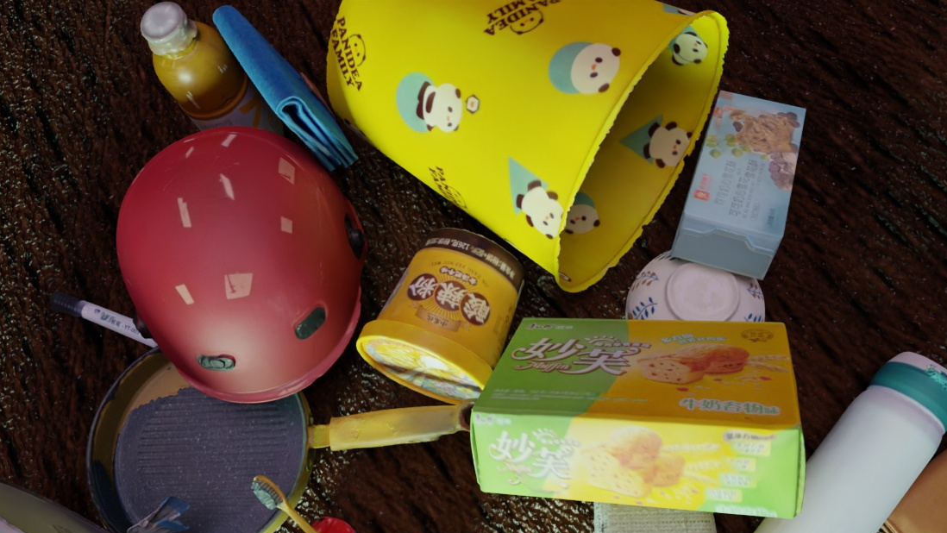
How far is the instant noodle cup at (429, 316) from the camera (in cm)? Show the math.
Endpoints: (488, 238), (407, 387)
Physical size ≈ 14.1 cm
Apparent size = √((488 − 407)² + (387 − 238)²) = 170 px
Focal length ≈ 790 px
Distance = focal length × physical size / apparent size = 790 × 14.1 / 170 = 65.5 cm
